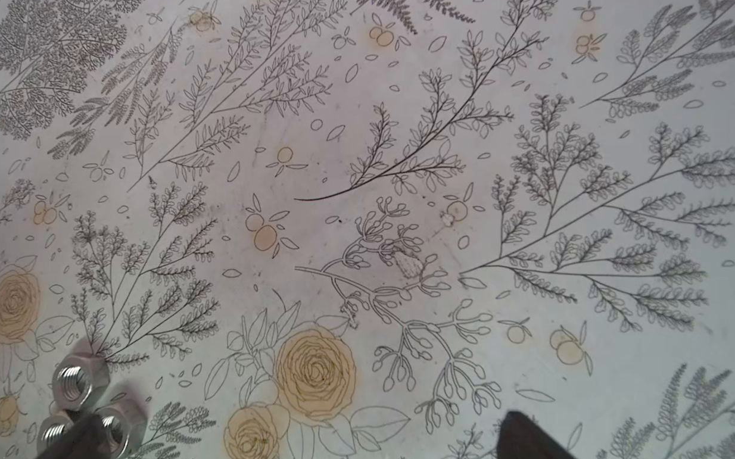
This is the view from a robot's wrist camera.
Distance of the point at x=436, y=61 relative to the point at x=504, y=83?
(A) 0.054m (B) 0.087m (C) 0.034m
C

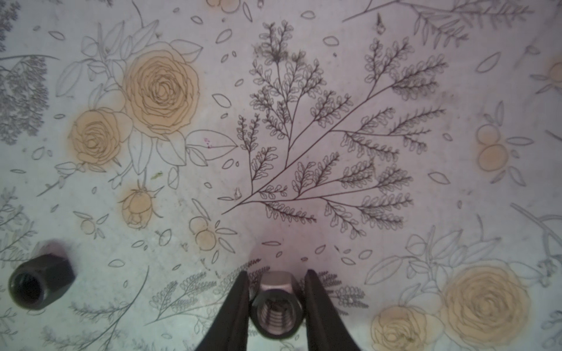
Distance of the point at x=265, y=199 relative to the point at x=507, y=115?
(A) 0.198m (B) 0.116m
B

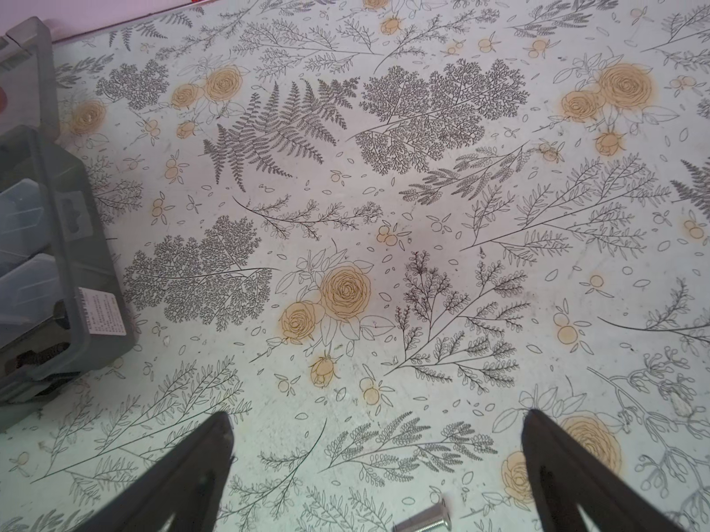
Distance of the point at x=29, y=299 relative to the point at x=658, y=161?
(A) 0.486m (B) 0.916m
A

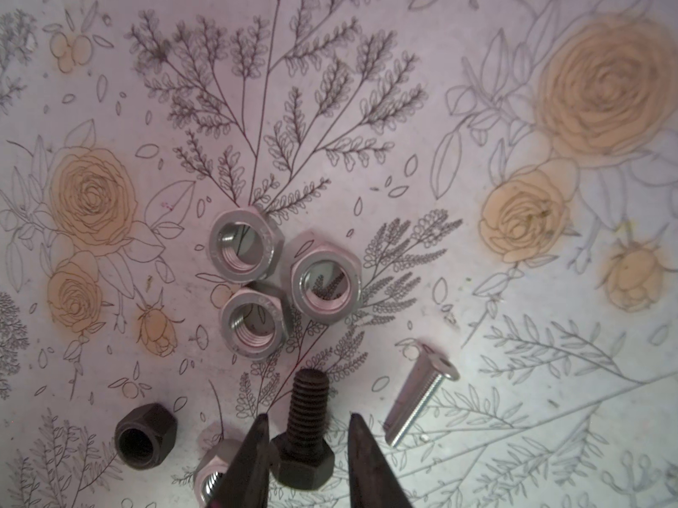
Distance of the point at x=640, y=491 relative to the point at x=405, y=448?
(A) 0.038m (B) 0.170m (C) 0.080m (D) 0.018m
C

